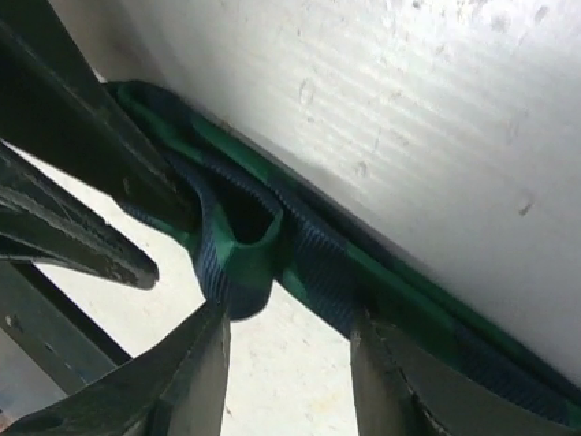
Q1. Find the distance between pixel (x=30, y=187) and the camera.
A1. Around 5 inches.

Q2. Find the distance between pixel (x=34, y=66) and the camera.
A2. Around 5 inches.

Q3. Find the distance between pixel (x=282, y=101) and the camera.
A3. Around 6 inches.

